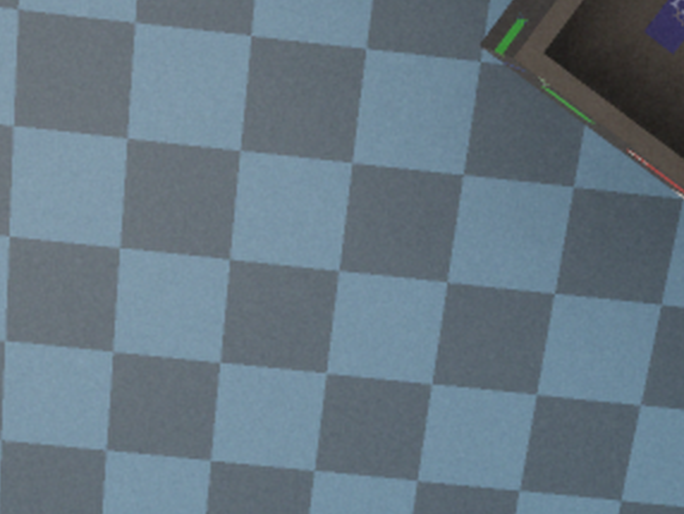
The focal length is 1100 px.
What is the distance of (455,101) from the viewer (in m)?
0.457

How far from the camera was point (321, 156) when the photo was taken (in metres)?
0.460

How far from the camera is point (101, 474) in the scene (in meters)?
0.491

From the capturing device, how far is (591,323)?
0.483 meters

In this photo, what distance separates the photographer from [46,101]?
1.476 feet

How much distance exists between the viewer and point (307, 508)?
499mm

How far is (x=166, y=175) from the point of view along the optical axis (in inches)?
18.08
